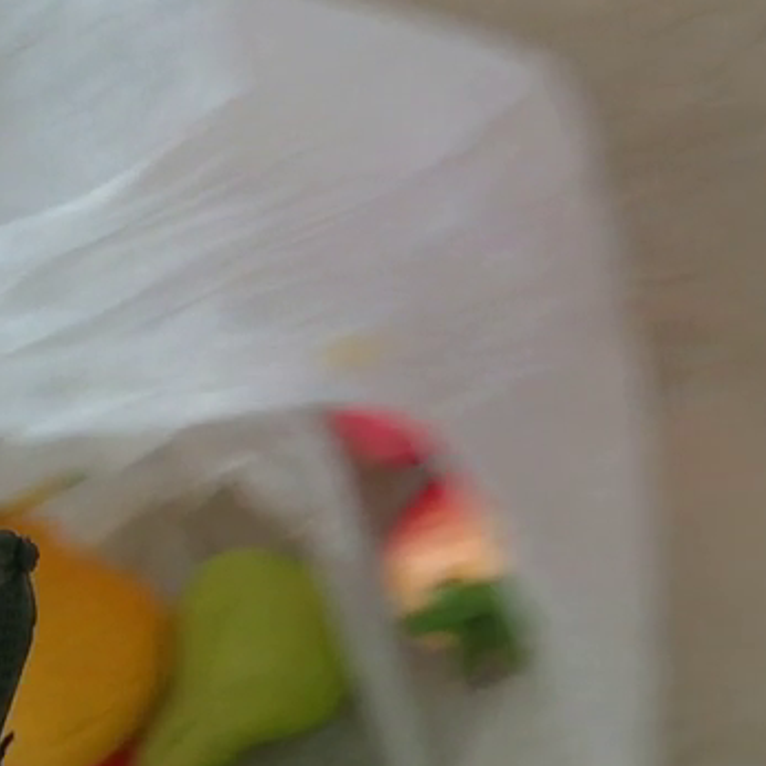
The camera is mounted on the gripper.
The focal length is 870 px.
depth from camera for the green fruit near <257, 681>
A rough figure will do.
Somewhere near 0.27 meters.
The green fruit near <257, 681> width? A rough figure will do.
Probably around 0.05 meters.
